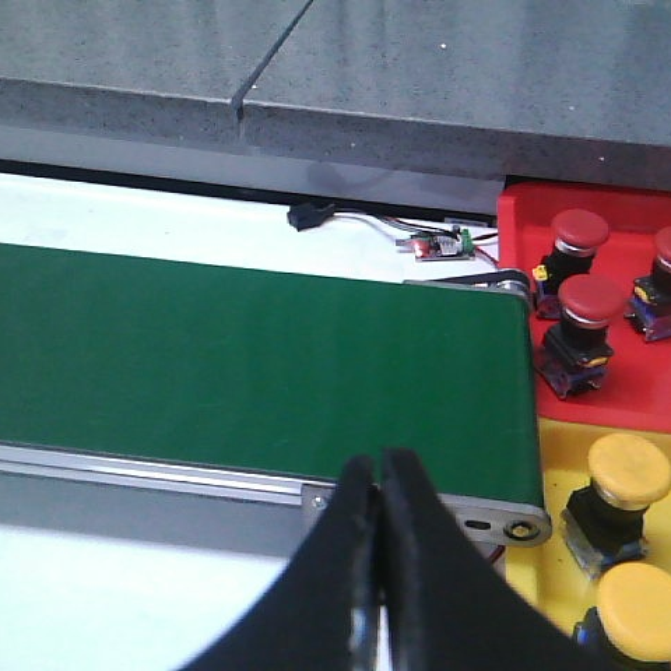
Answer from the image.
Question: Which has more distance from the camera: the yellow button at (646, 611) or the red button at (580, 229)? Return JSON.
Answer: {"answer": "red button"}

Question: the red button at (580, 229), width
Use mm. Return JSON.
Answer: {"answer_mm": 35}

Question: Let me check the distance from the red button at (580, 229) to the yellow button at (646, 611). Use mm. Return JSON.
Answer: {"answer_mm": 255}

